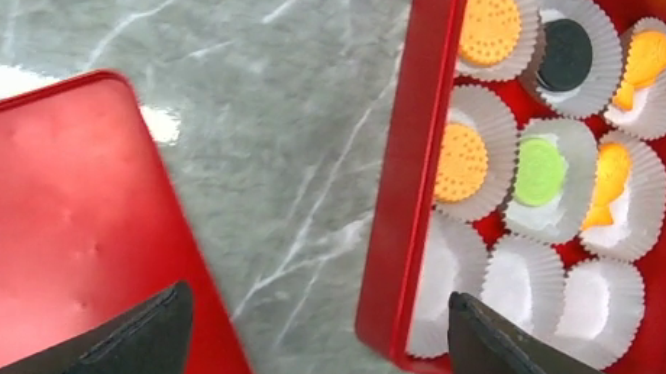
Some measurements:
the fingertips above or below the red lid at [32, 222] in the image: below
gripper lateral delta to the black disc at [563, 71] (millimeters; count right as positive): +147
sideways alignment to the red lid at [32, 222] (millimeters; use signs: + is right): -151
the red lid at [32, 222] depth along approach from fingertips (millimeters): 102
